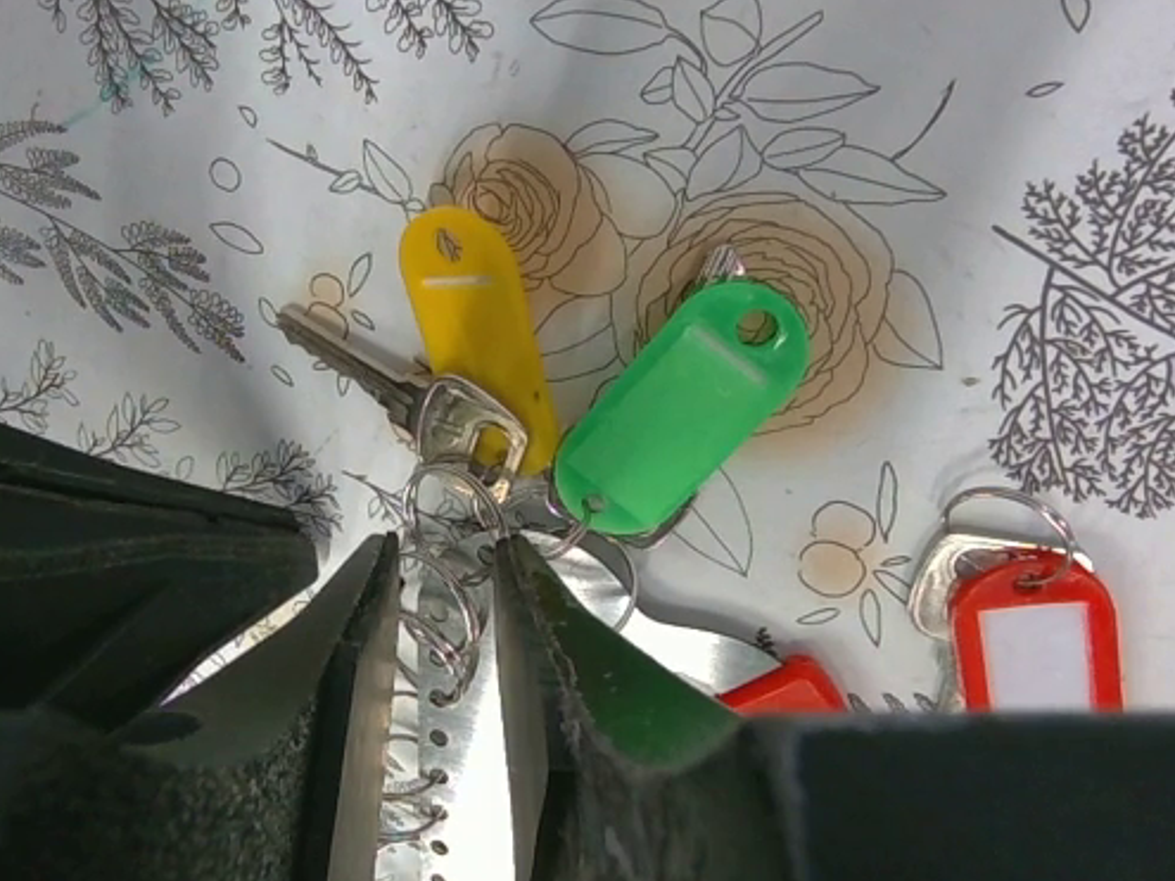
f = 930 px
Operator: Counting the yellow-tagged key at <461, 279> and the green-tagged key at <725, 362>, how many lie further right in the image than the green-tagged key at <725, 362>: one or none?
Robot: none
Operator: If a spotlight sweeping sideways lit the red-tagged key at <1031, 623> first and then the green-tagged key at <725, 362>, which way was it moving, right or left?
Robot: left
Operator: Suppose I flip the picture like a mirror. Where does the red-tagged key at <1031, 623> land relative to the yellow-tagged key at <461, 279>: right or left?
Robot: left
